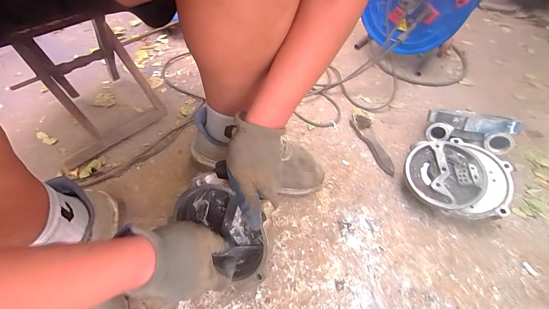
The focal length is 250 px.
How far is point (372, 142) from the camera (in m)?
0.619
